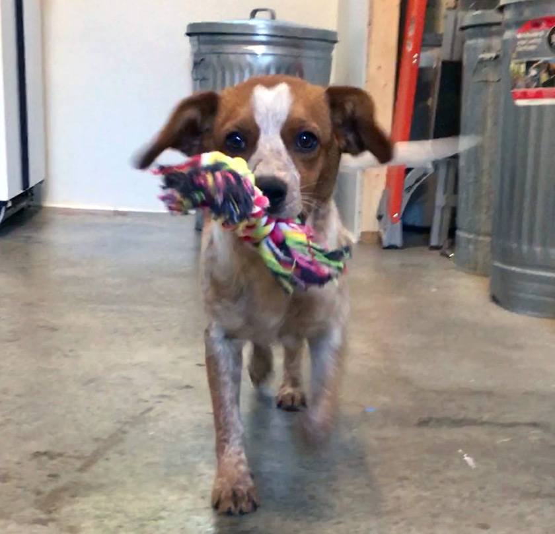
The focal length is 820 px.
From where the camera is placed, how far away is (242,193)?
1.37m

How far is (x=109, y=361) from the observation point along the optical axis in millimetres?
2340

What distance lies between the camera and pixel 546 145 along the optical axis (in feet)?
9.17

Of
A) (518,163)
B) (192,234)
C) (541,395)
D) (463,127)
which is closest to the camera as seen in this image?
(541,395)

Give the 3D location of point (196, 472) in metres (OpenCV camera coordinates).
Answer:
(-0.17, 0.42, 1.67)

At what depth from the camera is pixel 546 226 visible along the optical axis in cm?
284

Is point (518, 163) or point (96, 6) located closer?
point (518, 163)

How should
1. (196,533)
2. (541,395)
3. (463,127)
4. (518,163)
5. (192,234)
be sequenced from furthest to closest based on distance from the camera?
1. (192,234)
2. (463,127)
3. (518,163)
4. (541,395)
5. (196,533)

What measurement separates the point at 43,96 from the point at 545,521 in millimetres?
4134

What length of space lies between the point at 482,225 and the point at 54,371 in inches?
78.2

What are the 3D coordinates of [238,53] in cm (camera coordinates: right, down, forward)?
(-19, -104, 396)

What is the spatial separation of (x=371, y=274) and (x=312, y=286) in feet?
6.37

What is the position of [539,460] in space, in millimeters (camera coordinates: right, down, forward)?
(563, 416, 1754)

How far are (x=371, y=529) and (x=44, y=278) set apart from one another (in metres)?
2.17

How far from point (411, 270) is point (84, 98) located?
2468mm

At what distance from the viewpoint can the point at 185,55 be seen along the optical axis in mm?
4836

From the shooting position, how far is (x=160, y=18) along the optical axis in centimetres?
479

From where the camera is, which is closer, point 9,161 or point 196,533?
point 196,533

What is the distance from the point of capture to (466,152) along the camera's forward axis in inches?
141

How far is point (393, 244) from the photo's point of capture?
158 inches

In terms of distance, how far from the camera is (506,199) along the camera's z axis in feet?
9.75

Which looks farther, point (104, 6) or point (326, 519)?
point (104, 6)

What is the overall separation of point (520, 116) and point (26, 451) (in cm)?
200
